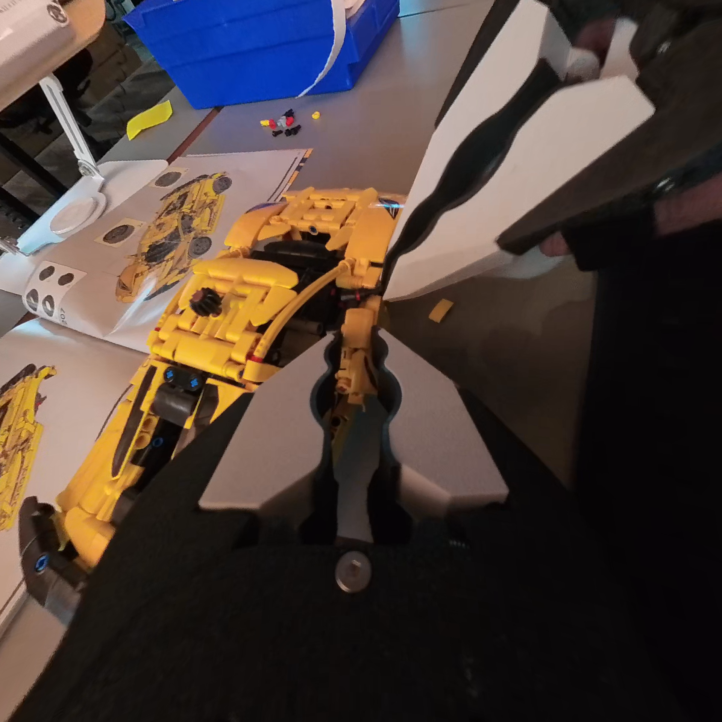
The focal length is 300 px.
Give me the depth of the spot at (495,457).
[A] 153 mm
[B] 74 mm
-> [B]
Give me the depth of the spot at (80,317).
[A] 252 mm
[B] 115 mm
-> [A]
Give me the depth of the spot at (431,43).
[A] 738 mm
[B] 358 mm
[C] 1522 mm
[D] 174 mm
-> [B]
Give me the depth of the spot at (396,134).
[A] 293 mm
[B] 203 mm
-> [A]
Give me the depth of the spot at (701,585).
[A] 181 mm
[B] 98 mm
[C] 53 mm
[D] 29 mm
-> [B]
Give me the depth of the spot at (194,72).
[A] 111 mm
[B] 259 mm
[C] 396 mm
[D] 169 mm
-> [C]
